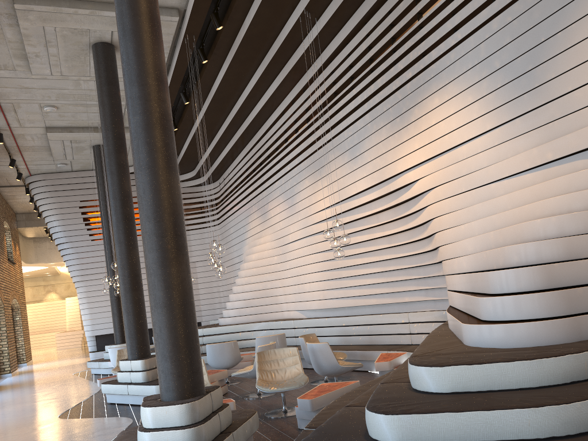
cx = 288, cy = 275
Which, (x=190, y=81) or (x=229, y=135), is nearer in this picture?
(x=190, y=81)

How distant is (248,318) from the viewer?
1169 centimetres

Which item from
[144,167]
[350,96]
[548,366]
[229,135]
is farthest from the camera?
[229,135]

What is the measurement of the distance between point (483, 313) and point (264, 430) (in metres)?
2.91

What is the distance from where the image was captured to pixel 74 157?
1417cm

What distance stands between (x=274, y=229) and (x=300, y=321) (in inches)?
95.1

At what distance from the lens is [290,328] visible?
10511 mm

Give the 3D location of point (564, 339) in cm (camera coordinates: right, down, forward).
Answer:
(179, 41, 329)

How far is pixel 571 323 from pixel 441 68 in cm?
370

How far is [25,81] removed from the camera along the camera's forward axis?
9.72 metres

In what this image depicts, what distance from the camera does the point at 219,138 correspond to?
12844 mm

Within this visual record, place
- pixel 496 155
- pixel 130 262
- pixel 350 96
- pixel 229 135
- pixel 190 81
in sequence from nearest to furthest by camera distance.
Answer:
1. pixel 496 155
2. pixel 350 96
3. pixel 130 262
4. pixel 190 81
5. pixel 229 135

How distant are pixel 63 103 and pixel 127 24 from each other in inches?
304

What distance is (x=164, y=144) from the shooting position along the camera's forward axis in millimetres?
4252

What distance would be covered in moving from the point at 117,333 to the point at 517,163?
11.0 m

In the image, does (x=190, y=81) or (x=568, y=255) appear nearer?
(x=568, y=255)

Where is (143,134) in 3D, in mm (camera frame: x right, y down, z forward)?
(-1204, -1169, 4209)

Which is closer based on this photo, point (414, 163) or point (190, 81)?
point (414, 163)

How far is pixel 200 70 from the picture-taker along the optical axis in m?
10.1

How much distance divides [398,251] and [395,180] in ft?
4.26

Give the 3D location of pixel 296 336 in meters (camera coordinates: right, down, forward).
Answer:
(0.17, 1.25, 10.35)

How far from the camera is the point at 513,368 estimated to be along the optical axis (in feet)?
9.66

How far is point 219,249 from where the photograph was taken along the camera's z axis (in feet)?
27.1
